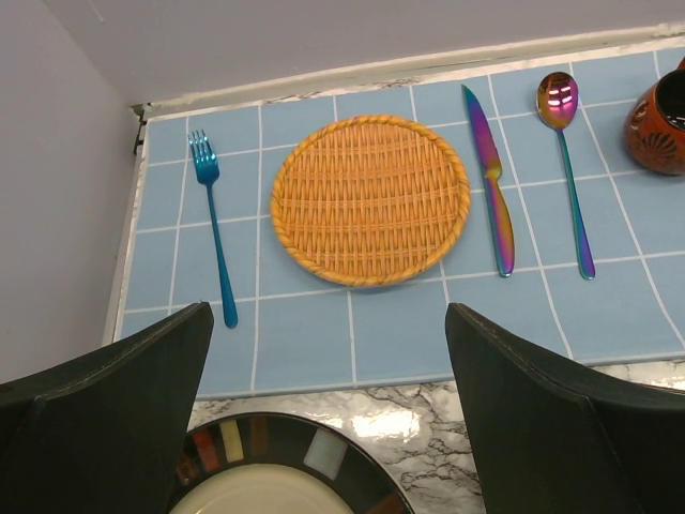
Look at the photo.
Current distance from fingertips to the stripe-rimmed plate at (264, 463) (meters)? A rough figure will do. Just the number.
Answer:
0.18
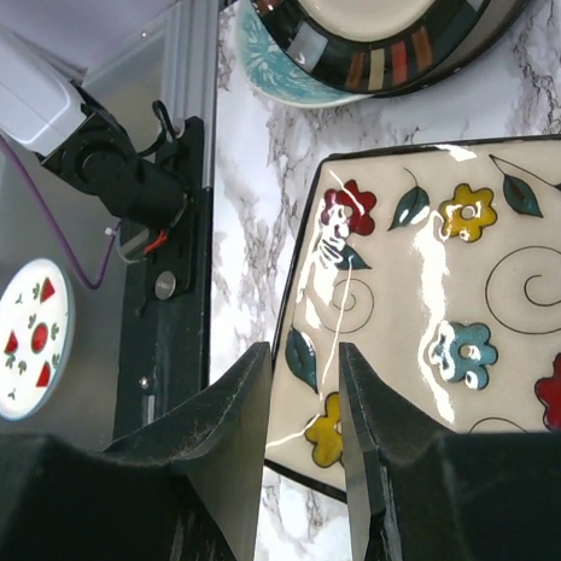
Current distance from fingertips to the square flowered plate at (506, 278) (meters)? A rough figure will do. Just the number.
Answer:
0.15
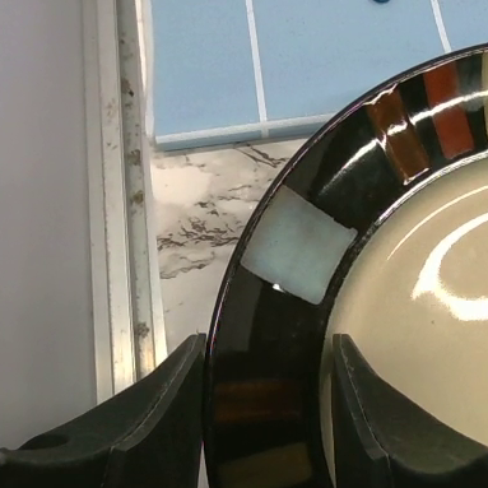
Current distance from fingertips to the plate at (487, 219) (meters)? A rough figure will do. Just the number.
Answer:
0.08
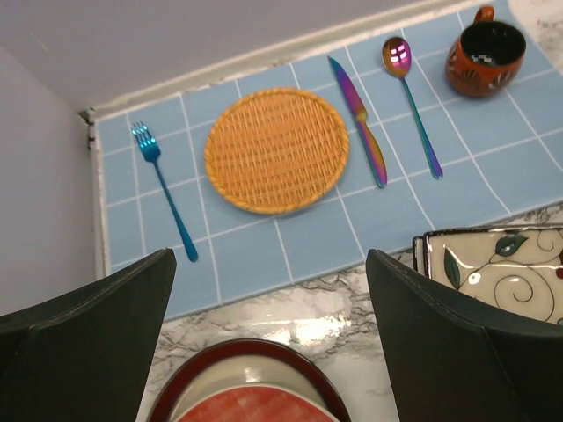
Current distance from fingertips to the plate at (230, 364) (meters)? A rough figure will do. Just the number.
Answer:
0.24
